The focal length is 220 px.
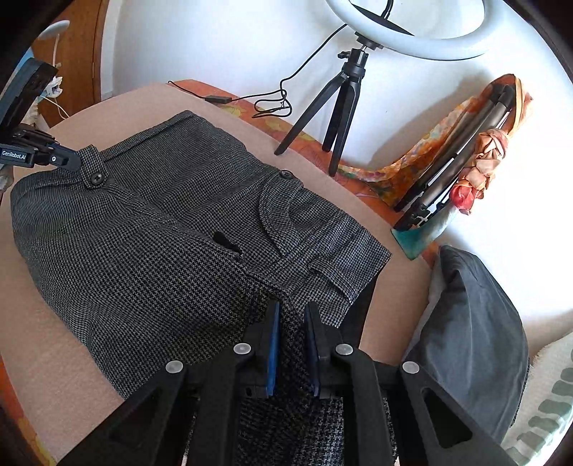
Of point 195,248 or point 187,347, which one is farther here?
point 195,248

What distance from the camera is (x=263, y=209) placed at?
0.228 meters

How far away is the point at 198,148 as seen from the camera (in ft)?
0.823

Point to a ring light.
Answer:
(412,39)

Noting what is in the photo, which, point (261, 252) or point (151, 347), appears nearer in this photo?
point (151, 347)

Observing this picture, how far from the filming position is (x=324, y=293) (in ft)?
0.625

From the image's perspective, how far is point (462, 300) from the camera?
0.175 metres

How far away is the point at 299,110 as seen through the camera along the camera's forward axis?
382mm

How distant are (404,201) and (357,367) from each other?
13.30 inches

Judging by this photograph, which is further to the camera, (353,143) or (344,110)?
(353,143)

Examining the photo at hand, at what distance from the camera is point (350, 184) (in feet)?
1.120

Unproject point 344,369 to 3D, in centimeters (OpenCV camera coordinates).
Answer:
(2.1, 4.5, 7.1)

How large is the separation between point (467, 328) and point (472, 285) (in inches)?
2.75

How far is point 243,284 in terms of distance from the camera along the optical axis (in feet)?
0.431

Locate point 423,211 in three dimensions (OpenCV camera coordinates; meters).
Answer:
(0.188, -0.051, 0.263)

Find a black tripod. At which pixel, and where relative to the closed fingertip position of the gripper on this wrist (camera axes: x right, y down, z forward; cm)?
[337,107], offset (7.4, -25.1, 15.2)

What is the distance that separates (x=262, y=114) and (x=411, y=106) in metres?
0.293

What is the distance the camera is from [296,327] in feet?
0.373

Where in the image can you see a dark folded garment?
(476, 322)

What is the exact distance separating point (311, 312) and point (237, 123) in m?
0.361
